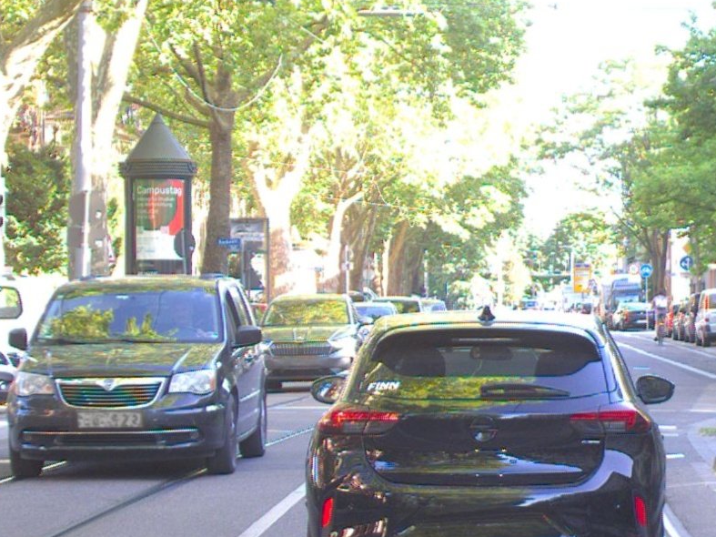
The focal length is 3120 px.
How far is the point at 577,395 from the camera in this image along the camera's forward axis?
1405cm

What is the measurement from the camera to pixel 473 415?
1389 cm

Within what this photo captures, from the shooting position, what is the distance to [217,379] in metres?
26.9

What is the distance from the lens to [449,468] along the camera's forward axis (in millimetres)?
14009

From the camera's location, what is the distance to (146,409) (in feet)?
86.0

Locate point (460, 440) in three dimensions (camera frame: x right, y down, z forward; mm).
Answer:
(456, 760, 13811)

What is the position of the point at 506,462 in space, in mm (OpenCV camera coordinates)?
(654, 857, 13790)

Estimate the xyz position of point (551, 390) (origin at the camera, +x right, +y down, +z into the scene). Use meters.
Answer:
(0.88, 0.55, 14.07)

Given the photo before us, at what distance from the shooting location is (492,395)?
14009 millimetres

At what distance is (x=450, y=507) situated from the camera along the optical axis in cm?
1375

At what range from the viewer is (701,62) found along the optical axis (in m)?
76.2

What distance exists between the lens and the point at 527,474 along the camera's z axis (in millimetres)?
13803
